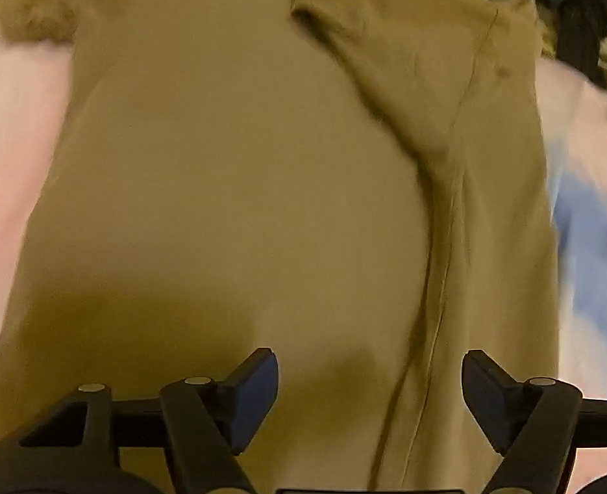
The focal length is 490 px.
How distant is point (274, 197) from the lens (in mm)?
260

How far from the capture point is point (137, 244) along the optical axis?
8.69 inches

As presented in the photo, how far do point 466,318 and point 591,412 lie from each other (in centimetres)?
19.4

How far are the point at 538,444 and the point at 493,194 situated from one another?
28.9cm

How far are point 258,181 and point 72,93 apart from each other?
123mm

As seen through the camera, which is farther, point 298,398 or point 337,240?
point 337,240

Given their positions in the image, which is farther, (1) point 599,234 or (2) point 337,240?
(1) point 599,234

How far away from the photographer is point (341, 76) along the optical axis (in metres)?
0.333

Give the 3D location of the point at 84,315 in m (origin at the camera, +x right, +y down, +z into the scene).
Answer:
(-0.099, 0.030, 0.199)

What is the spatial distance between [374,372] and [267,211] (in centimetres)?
10.1

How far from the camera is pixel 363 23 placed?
0.358 metres

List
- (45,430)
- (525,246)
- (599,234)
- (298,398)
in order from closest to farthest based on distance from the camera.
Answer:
(45,430) < (298,398) < (525,246) < (599,234)

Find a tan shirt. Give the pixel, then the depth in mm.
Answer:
[237, 155], 263 mm

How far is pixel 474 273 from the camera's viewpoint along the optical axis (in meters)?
0.293

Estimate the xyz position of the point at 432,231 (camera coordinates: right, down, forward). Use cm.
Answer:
(8.2, -1.0, 30.0)

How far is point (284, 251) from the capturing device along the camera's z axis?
249mm

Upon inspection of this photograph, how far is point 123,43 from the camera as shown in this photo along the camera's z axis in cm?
26.1

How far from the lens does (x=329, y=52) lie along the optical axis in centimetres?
34.0

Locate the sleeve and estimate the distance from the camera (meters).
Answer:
[367, 38], 0.354 meters
